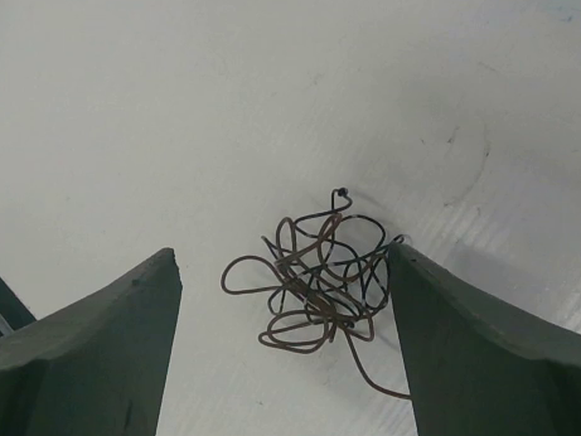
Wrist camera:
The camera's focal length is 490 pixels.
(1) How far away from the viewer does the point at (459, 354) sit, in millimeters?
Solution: 91 millimeters.
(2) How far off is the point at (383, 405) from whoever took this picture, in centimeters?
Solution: 22.9 centimeters.
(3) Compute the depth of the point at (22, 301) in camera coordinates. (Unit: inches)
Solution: 13.4 inches.
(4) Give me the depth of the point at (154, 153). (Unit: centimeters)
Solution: 29.9 centimeters.
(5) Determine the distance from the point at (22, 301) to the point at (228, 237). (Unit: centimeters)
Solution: 17.5 centimeters.
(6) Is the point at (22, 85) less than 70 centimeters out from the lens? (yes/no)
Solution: Yes.
